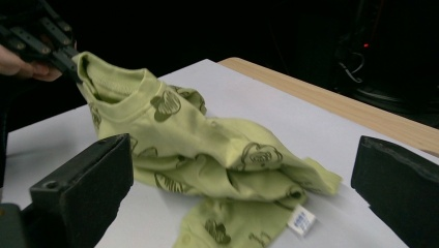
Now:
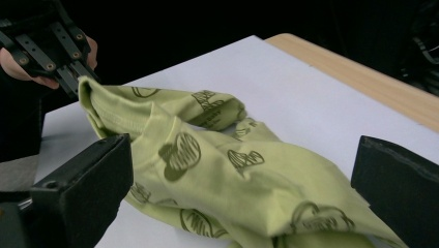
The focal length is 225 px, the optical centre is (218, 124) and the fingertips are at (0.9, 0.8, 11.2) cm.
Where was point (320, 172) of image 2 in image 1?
[261, 131]
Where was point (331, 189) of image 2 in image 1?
[268, 138]
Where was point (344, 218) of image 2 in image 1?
[276, 152]
